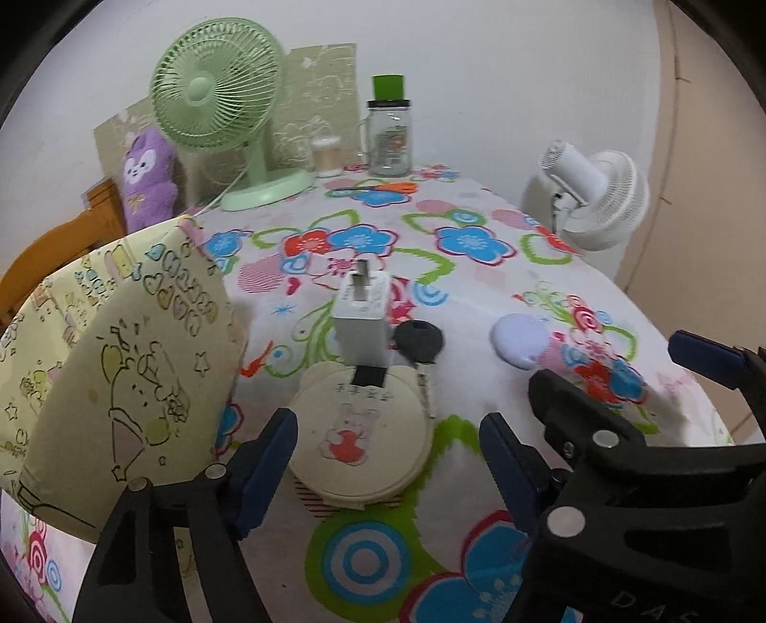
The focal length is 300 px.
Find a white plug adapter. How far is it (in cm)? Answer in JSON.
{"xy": [360, 319], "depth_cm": 13.9}
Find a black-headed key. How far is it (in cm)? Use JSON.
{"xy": [420, 352], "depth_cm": 17.0}
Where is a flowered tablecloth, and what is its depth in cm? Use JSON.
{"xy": [479, 297], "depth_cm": 21.3}
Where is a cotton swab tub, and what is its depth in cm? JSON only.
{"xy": [327, 156], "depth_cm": 46.0}
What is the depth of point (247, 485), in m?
0.068
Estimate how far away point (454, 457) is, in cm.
13.1
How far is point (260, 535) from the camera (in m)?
0.103
